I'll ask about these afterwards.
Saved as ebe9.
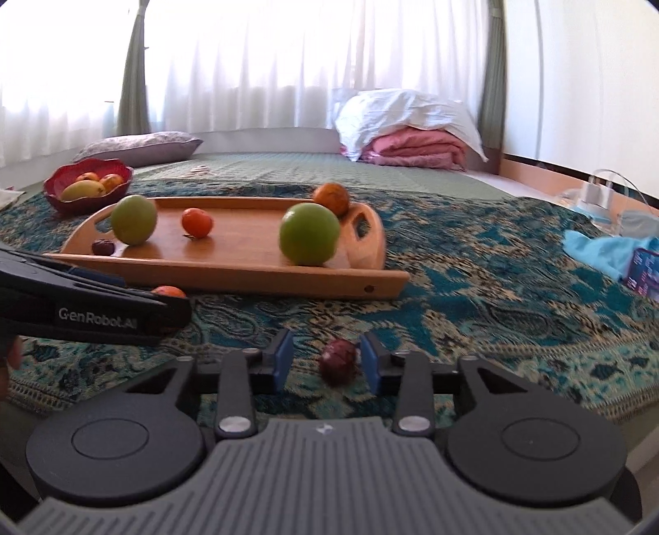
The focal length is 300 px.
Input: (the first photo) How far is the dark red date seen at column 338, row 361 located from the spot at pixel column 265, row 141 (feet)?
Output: 5.8 feet.
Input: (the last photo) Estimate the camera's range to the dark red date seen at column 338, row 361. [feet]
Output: 0.5 feet.
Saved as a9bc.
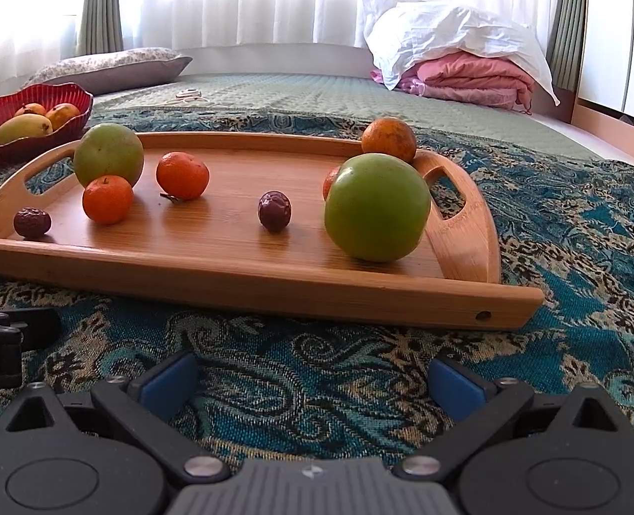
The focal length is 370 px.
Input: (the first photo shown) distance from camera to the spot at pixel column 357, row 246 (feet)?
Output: 1.1 feet.
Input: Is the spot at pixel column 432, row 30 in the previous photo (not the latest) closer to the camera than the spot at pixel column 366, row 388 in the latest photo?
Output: No.
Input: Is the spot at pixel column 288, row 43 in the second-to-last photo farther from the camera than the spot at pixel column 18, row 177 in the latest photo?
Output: Yes.
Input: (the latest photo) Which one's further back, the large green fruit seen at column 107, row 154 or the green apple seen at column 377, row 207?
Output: The large green fruit.
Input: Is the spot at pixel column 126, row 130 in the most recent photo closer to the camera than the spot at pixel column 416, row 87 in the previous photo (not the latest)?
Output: Yes.
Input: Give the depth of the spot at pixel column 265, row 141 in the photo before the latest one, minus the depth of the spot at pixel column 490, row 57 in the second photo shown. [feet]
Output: 1.9 feet.
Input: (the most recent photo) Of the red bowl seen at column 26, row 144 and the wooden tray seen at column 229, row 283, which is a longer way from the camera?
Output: The red bowl.
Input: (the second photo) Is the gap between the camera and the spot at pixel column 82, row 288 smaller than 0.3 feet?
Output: No.
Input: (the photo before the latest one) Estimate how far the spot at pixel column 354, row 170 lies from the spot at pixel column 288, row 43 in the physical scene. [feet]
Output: 3.5 feet.
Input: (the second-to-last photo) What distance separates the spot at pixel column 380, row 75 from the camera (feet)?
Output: 5.1 feet.
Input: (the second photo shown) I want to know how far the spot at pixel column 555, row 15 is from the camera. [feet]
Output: 4.0 feet.
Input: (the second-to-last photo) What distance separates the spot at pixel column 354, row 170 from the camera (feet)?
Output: 3.6 feet.
